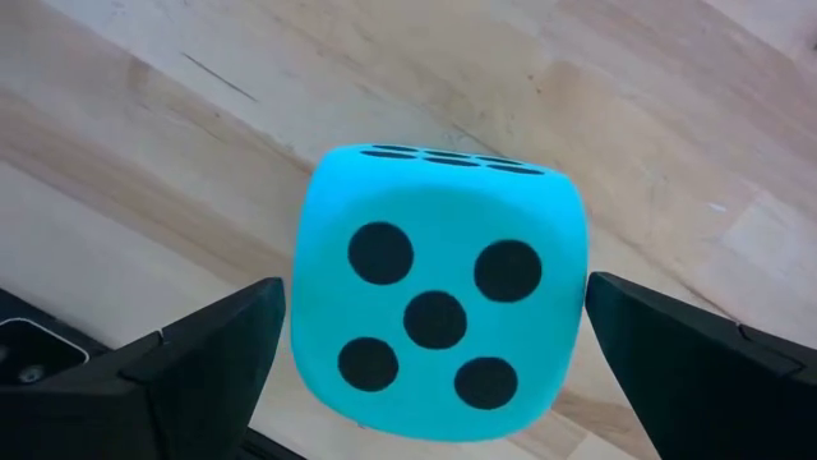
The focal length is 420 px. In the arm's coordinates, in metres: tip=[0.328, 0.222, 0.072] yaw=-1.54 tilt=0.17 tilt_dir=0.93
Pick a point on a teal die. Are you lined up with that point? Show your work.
Teal die: at (434, 294)
Spot straight below the gripper: (447, 299)
Gap right in the image ≈ -0.003 m
Gap up in the image ≈ 0.002 m
Image right, in the arm's axes = (cos(yaw), sin(yaw)) = (cos(-1.54), sin(-1.54)) = (0.031, -1.000)
Image up, in the arm's axes = (-sin(yaw), cos(yaw)) = (1.000, 0.031)
Move = gap right · image right + gap up · image up = -0.003 · (0.031, -1.000) + 0.002 · (1.000, 0.031) = (0.002, 0.003) m
New position = tip + move = (0.328, 0.222) + (0.002, 0.003) = (0.330, 0.225) m
Length of the move = √(0.002² + 0.003²) = 0.004 m
Lined up (within 0.02 m)? 0.004 < 0.02, so yes
